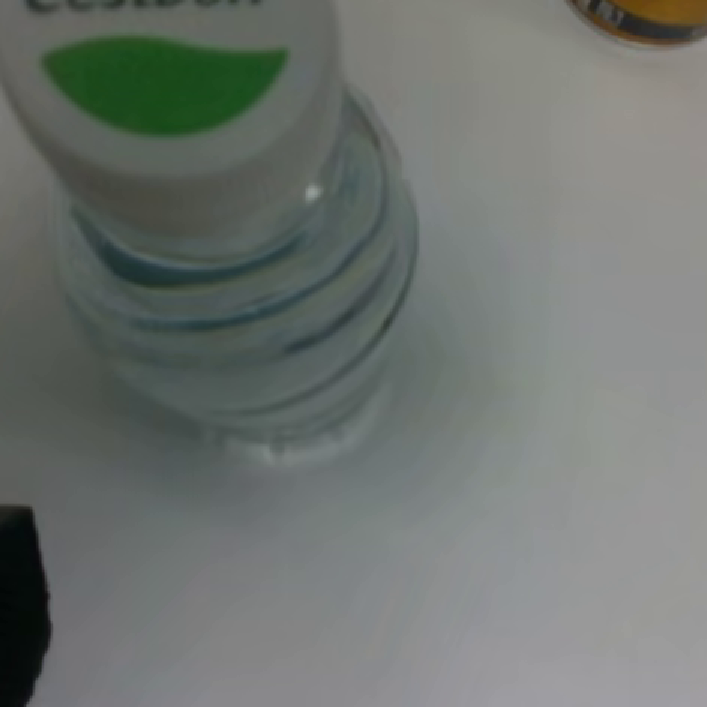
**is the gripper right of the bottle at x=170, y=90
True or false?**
true

